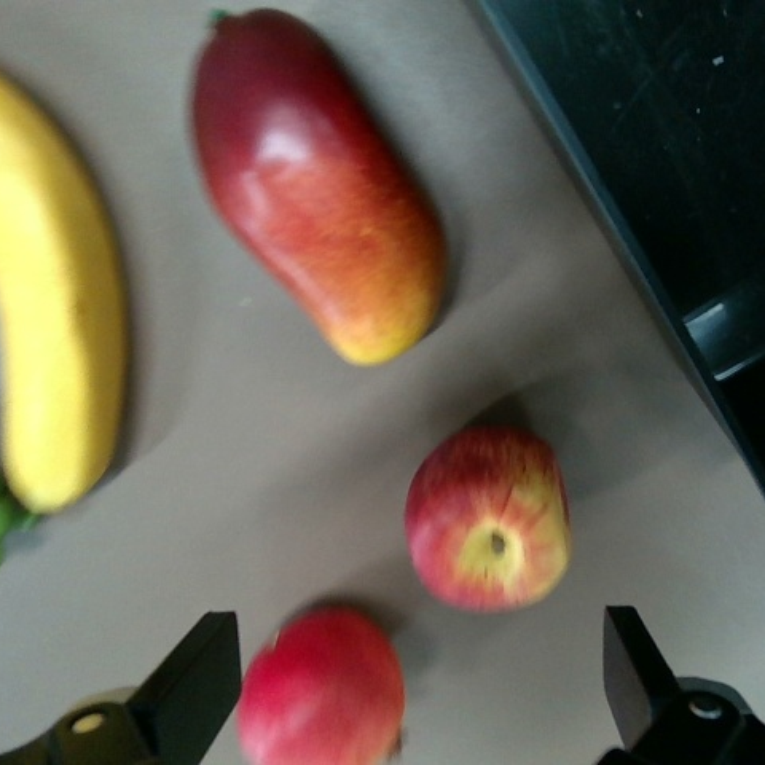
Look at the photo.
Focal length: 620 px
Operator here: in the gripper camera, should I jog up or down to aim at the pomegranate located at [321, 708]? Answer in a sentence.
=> In the gripper's camera frame, the direction toward the pomegranate located at [321, 708] is down.
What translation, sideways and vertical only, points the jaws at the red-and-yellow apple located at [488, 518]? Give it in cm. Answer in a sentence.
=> The end effector points straight at the red-and-yellow apple located at [488, 518] after shifting 1.9 cm right and 0.8 cm up.
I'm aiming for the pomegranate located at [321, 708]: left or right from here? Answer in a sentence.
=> To center on the pomegranate located at [321, 708], the arm must translate left.
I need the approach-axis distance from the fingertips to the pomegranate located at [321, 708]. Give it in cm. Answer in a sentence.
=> In the pointing direction, the distance still to close between the jaws and the pomegranate located at [321, 708] is 9.5 cm.
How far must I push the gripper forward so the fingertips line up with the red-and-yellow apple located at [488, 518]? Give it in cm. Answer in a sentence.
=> Along the gripper's pointing direction, the red-and-yellow apple located at [488, 518] lies ahead of the fingertips by 6.8 cm.
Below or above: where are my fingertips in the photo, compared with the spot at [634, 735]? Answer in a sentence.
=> In the photo, the fingertips are above the spot at [634, 735].
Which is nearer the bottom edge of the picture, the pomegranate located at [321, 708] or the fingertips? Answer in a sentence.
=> The pomegranate located at [321, 708] is closer to the bottom edge than the fingertips.
